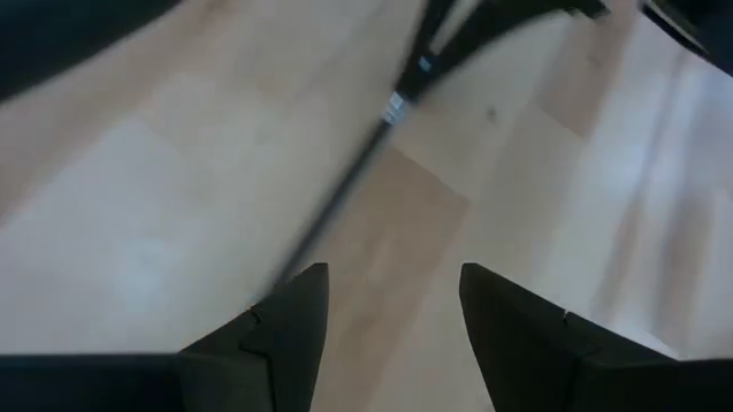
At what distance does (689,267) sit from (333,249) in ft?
0.64

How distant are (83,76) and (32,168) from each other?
39 mm

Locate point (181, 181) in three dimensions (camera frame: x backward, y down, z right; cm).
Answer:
(-13.9, -0.9, -6.9)

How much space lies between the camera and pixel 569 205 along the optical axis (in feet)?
0.61

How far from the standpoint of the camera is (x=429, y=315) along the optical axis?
0.15m

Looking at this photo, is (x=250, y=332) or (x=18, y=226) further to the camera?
(x=18, y=226)

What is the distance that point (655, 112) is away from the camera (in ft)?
0.75

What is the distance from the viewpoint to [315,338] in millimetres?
86

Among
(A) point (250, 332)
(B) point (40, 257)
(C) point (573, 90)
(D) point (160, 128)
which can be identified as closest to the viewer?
(A) point (250, 332)

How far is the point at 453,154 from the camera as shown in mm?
176

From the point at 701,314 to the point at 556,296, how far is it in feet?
0.30

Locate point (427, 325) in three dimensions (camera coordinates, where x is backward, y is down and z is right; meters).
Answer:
(-0.149, 0.048, 0.025)

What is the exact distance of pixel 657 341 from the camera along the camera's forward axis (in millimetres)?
177

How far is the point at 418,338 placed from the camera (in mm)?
146

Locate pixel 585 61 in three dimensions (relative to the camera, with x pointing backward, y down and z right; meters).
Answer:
(-0.223, -0.087, 0.132)

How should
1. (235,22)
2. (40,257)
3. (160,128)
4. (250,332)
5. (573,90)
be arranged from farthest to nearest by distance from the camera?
1. (573,90)
2. (235,22)
3. (160,128)
4. (40,257)
5. (250,332)

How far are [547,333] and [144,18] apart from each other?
7.17 inches

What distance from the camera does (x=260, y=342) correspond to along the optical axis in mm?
61

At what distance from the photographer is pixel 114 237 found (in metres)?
0.13

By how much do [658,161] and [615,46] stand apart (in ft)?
0.26

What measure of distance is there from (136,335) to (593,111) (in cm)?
24.5

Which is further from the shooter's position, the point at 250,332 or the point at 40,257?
the point at 40,257
